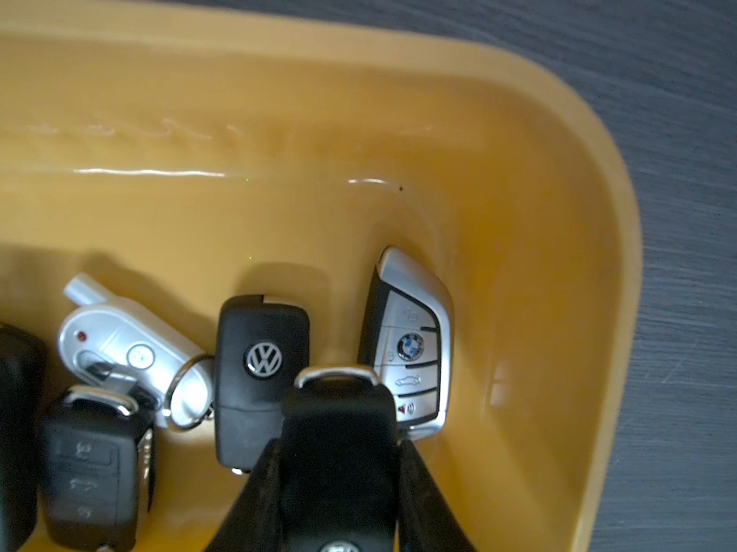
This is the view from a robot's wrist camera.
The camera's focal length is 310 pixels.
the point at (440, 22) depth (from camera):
11.8 cm
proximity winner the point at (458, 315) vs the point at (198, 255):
the point at (198, 255)
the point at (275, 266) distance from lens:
11.6 cm
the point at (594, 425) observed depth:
8.6 cm
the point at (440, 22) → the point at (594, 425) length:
13.3 cm
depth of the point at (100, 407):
9.6 cm
